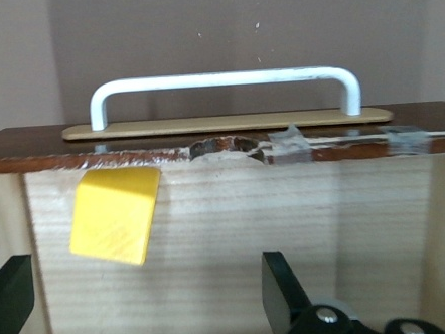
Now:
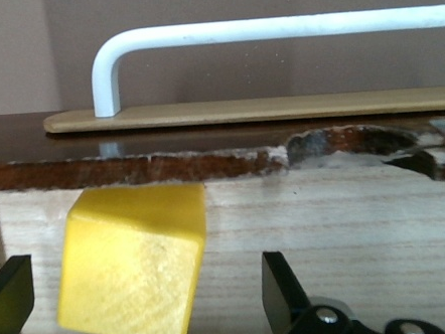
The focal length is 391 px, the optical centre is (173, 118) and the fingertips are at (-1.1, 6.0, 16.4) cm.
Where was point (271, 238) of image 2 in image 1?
[204, 205]
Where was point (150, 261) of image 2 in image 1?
[124, 211]
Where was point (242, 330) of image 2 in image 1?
[187, 267]
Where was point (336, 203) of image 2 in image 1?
[243, 182]
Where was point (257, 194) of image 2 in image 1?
[193, 177]
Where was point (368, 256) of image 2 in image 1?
[265, 216]
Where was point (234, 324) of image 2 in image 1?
[181, 263]
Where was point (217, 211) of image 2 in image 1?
[169, 188]
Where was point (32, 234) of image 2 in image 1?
[50, 204]
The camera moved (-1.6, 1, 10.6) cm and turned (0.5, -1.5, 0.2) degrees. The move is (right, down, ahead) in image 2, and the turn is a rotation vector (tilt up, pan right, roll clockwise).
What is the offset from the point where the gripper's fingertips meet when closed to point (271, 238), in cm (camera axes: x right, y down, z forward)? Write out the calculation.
In image 1: (204, 205)
Lens distortion: small
Corrected for the turn = (204, 205) rotated by (-0.5, 1.5, -0.2) degrees = (215, 209)
Shift in x = 215 - 271 = -56 px
Pixels from centre = 215 - 173 = 42 px
Depth = (focal length * move right - pixels from centre * move ahead) / shift = (391 * (-1.6) - 42 * 10.6) / (-56) = (-625.6 - 445.2) / (-56) = -1070.8 / (-56) = 19.1 cm
Right of the camera = (x - centre x) * depth / focal length = (271 - 173) * 19.1 / 391 = 4.8 cm
Down from the camera = (y - centre y) * depth / focal length = (238 - 118) * 19.1 / 391 = 5.9 cm
From the fingertips = (right, down, depth) - fingertips = (4.8, 5.9, 19.1) - (-1.1, 6.0, 16.4) = (5.9, -0.1, 2.7) cm
Between the fingers? no
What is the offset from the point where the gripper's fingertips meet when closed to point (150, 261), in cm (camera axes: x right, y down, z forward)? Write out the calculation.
In image 1: (124, 211)
Lens distortion: small
Corrected for the turn = (124, 211) rotated by (-0.5, 1.5, -0.2) degrees = (135, 214)
Shift in y = 214 - 261 = -47 px
Pixels from centre = 214 - 118 = 96 px
Depth = (focal length * move down - pixels from centre * move ahead) / shift = (391 * 1 - 96 * 10.6) / (-47) = (391 - 1017.6) / (-47) = -626.6 / (-47) = 13.3 cm
Right of the camera = (x - centre x) * depth / focal length = (150 - 173) * 13.3 / 391 = -0.8 cm
Down from the camera = (y - centre y) * depth / focal length = (261 - 118) * 13.3 / 391 = 4.9 cm
From the fingertips = (right, down, depth) - fingertips = (-0.8, 4.9, 13.3) - (-1.1, 6.0, 16.4) = (0.3, -1.1, -3.1) cm
Between the fingers? maybe
